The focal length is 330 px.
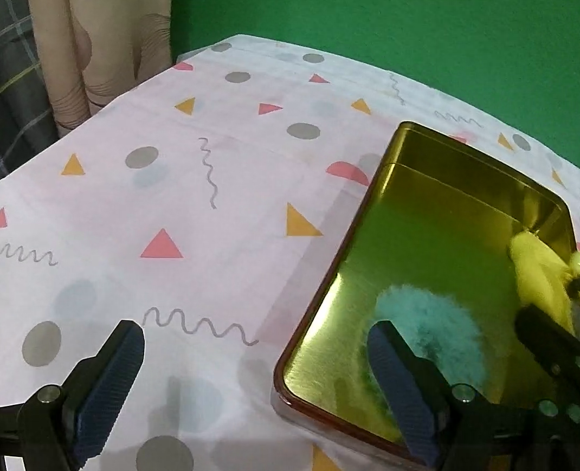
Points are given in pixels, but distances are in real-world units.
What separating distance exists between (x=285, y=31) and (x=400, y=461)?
550 millimetres

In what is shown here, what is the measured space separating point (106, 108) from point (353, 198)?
0.964ft

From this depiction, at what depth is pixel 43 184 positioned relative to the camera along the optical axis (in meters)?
0.24

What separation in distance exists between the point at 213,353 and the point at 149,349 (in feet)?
0.12

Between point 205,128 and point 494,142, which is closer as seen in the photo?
point 205,128

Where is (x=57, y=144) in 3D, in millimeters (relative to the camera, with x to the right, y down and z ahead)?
(-237, -95, 275)

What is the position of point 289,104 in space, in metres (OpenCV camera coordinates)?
(0.002, -0.141, 0.341)

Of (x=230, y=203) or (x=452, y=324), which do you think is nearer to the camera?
(x=452, y=324)

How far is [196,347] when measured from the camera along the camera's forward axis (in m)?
0.18

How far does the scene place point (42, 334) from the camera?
162 mm

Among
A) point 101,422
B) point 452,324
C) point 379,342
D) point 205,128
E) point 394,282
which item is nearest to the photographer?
point 101,422

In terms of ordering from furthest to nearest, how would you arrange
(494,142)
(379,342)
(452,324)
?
(494,142) → (452,324) → (379,342)

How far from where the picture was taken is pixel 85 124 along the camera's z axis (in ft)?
0.99

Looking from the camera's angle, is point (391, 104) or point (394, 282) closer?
point (394, 282)

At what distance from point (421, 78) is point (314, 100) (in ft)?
0.62

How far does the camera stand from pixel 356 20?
403 mm

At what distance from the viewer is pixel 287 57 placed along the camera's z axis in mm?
424

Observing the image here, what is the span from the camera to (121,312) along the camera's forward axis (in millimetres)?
183

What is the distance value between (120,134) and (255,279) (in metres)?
0.21

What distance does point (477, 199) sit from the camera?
275 millimetres

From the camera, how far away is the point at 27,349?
0.15m

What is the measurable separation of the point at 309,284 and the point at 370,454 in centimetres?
11.2

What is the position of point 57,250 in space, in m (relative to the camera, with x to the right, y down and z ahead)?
(-0.170, 0.011, 0.204)
